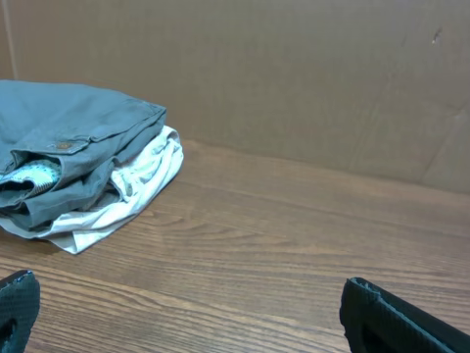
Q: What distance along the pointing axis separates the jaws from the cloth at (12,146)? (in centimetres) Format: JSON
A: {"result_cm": 25.2}
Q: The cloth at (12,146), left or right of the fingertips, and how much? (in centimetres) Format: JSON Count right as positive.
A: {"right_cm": -19.7}
